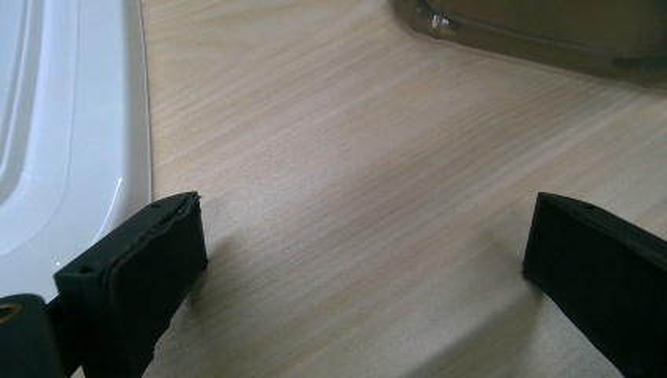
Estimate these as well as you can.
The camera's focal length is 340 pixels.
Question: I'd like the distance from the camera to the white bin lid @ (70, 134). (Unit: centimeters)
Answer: 11.3 centimeters

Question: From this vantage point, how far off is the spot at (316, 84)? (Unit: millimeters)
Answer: 128 millimeters

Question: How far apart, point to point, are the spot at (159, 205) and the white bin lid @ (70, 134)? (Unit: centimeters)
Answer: 6.3 centimeters

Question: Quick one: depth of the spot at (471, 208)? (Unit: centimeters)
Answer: 10.7 centimeters

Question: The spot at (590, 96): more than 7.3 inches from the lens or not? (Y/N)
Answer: N

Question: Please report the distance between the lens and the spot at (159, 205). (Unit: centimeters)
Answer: 7.8 centimeters

